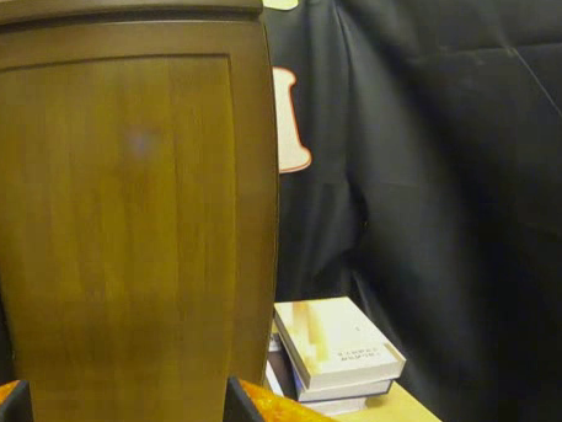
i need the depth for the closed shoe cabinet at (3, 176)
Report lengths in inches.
8.9 inches

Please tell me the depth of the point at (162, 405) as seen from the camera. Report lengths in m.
0.329 meters

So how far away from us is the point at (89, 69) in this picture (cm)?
23.5 centimeters

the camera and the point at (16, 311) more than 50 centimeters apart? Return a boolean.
False

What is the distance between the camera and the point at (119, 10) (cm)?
23.4 centimeters

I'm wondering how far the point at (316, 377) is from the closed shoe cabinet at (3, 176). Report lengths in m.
0.550 meters

